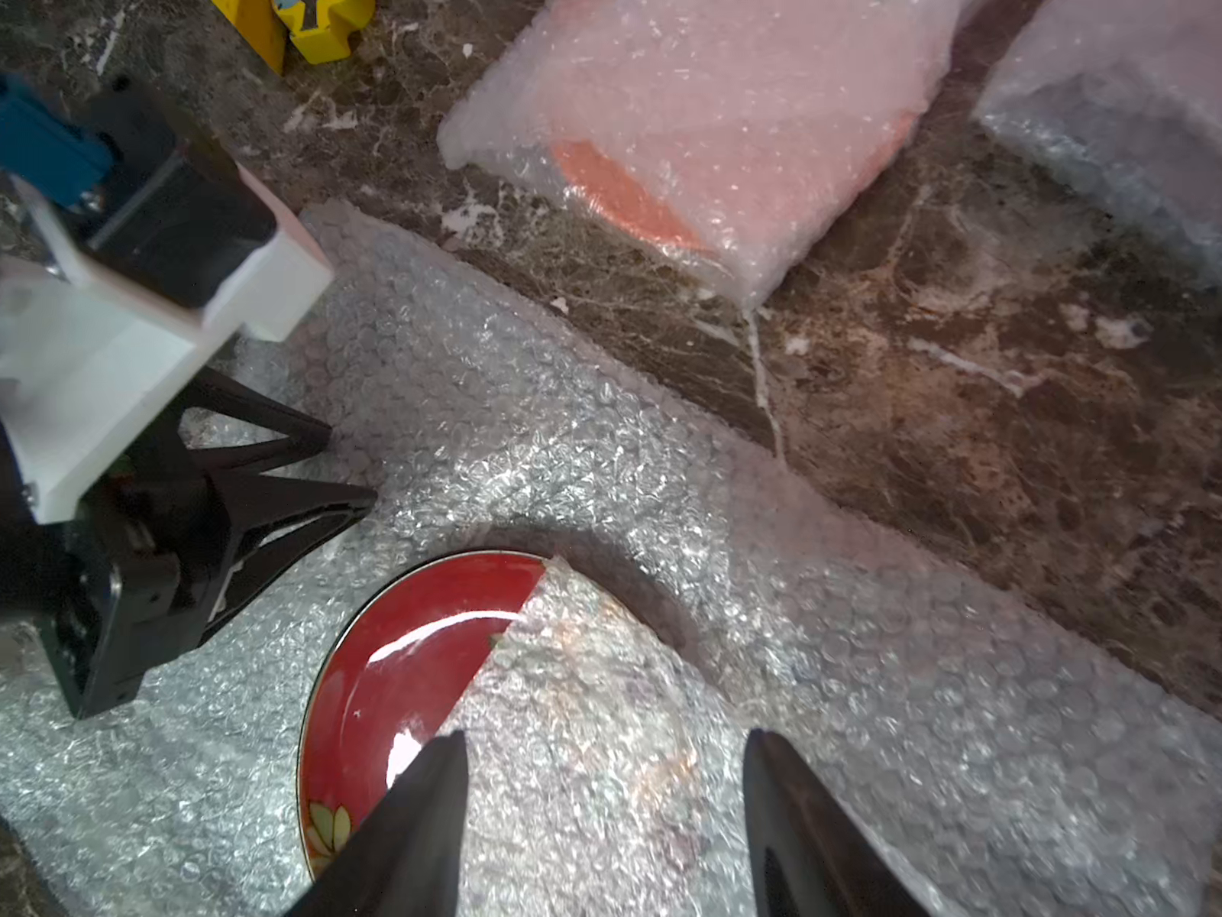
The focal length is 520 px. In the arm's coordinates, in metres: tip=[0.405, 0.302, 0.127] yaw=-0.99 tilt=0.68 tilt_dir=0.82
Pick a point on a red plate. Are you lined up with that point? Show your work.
Red plate: at (402, 663)
Spot straight below the gripper: (650, 672)
Gap right in the picture ~ -0.098 m
Gap up in the picture ~ 0.000 m
Picture right, in the arm's axes = (cos(yaw), sin(yaw)) = (cos(-0.99), sin(-0.99)) = (0.549, -0.836)
Picture up, in the arm's axes = (-sin(yaw), cos(yaw)) = (0.836, 0.549)
Move = gap right * picture right + gap up * picture up = -0.098 * (0.549, -0.836) + 0.000 * (0.836, 0.549) = (-0.054, 0.082) m
Target = tip + move = (0.405, 0.302) + (-0.054, 0.082) = (0.351, 0.384) m
Distance to move = sqrt((-0.054)**2 + 0.082**2) = 0.098 m
Lined up (within 0.02 m)? 0.098 >= 0.02, so no
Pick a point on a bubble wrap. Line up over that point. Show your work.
Bubble wrap: at (1039, 785)
Spot straight below the gripper: (650, 672)
Gap right in the picture ~ 0.129 m
Gap up in the picture ~ -0.029 m
Picture right, in the arm's axes = (cos(yaw), sin(yaw)) = (cos(-0.99), sin(-0.99)) = (0.549, -0.836)
Picture up, in the arm's axes = (-sin(yaw), cos(yaw)) = (0.836, 0.549)
Move = gap right * picture right + gap up * picture up = 0.129 * (0.549, -0.836) + (-0.029) * (0.836, 0.549) = (0.047, -0.124) m
Target = tip + move = (0.405, 0.302) + (0.047, -0.124) = (0.452, 0.178) m
Distance to move = sqrt(0.047**2 + (-0.124)**2) = 0.133 m
Already lined up (within 0.02 m)? 0.133 >= 0.02, so no
